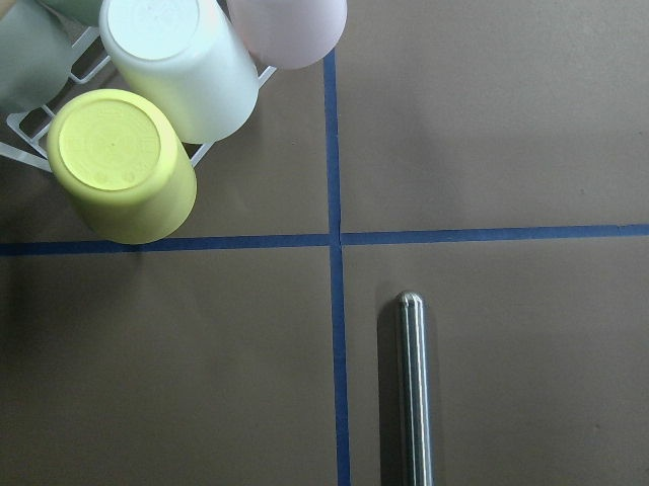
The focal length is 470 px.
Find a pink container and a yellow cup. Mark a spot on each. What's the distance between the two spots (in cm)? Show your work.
Pink container: at (289, 34), depth: about 27.1 cm
Yellow cup: at (118, 157), depth: about 21.9 cm
Difference across the image: about 11.0 cm
Depth difference = 27.1 - 21.9 = 5.2 cm
Distance = sqrt(difference across the image^2 + depth difference^2) = sqrt(11.0^2 + 5.2^2) = 12.2 cm
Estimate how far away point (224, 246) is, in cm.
37.4
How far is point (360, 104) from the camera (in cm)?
38.4
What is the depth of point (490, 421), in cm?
37.5
